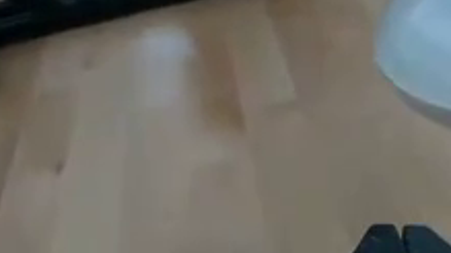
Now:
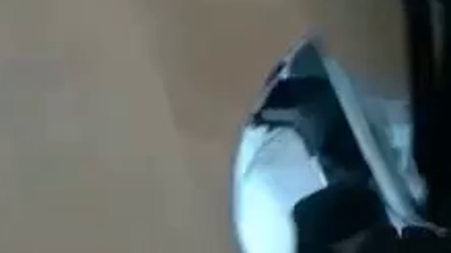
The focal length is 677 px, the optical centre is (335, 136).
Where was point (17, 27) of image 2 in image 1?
[280, 217]
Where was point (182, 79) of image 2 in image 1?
out of view
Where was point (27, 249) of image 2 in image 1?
out of view
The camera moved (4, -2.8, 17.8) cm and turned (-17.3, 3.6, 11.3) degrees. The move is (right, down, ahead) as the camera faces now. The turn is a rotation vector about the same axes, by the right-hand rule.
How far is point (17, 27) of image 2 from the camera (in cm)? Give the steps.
Match in image 1: (280, 217)
Lens distortion: small
Without the rotation = (280, 217) rotated by (17.3, -3.6, -11.3) degrees = (233, 26)
Disparity in x = 233 - 17 = 216 px
Pixels from centre = 233 - 335 = -102 px
Depth = (focal length · move right - pixels from centre · move ahead) / disparity = (677 · 4 - (-102) · 17.8) / 216 = (2708 - (-1815.6)) / 216 = 4523.6 / 216 = 20.9 cm
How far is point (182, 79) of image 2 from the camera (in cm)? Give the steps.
Match in image 1: out of view, so can't triangulate
Depth by eye ≈ 17.8 cm
